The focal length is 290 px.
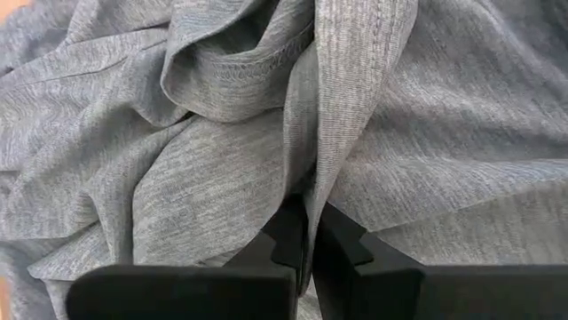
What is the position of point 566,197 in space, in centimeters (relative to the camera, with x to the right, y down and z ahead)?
(9.9, 1.3, 10.0)

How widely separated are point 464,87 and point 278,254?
0.103 m

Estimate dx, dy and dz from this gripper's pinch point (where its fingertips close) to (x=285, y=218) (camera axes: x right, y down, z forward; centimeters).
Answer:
(-1.0, -0.2, -2.7)

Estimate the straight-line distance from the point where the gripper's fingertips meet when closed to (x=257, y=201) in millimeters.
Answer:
25

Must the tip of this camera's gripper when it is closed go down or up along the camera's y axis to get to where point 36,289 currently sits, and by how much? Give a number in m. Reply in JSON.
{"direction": "down", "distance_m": 0.054}

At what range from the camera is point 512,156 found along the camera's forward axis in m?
0.112

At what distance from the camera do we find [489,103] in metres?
0.111

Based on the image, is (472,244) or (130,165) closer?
(472,244)

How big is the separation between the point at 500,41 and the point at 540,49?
0.020m

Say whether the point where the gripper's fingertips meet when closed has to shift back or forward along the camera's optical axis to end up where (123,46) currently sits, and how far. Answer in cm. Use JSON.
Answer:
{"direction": "forward", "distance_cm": 5.0}

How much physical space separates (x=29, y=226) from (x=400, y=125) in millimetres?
196

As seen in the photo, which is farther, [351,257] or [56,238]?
[56,238]

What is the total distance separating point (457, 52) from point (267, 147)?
0.085 metres

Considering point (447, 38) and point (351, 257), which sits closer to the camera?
point (351, 257)

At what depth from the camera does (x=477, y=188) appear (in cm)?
10.3

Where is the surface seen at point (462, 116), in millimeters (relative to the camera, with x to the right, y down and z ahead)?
(69, -17, 109)

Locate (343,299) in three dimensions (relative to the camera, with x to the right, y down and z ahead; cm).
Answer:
(1.4, 3.0, 6.3)

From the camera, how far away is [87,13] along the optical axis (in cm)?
15.9

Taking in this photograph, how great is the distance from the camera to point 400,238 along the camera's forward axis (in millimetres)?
112

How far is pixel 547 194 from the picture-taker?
0.100 m

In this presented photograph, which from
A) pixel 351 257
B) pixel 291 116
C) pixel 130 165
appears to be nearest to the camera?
pixel 351 257

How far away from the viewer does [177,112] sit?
146 mm

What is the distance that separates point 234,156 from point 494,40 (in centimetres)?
11.3

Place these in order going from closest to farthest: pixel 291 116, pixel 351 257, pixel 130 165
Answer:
pixel 351 257
pixel 291 116
pixel 130 165

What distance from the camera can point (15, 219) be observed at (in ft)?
0.511

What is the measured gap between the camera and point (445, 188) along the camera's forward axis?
10.5 centimetres

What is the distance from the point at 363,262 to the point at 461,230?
72mm
